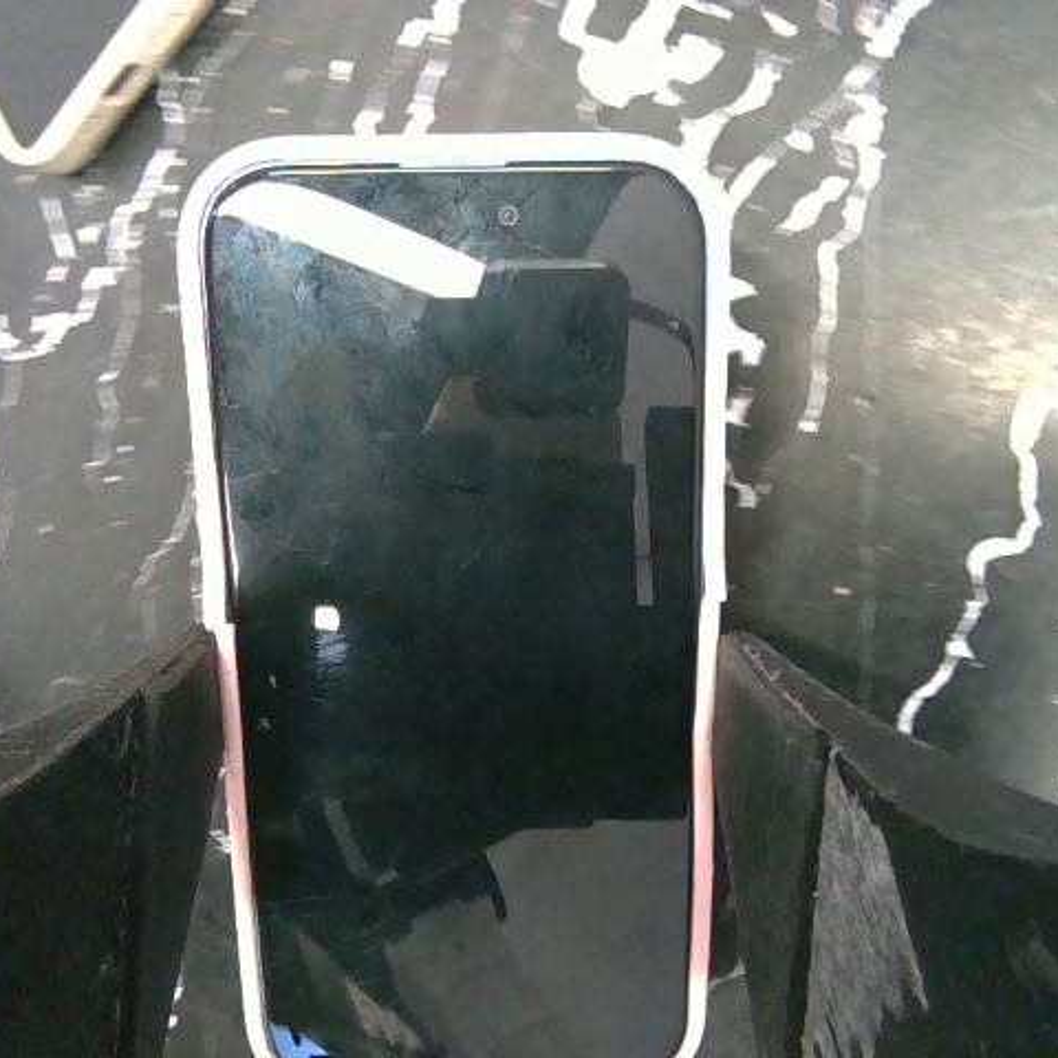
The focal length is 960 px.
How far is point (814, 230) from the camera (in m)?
0.163
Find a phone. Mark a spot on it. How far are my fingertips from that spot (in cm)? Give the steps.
Where the fingertips would meet: pixel (473, 652), depth ~ 14.9 cm
Phone: pixel (459, 508), depth ~ 13.5 cm
Ahead = object depth - fingertip depth = 13.5 - 14.9 = -1.4 cm
Right of the fingertips ~ -0.1 cm
Down from the fingertips ~ -2.2 cm
Straight-line distance = sqrt(ahead**2 + right**2 + down**2) = sqrt((-1.4)**2 + (-0.1)**2 + (-2.2)**2) = 2.6 cm
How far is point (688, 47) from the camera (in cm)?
17.0
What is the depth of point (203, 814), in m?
0.130
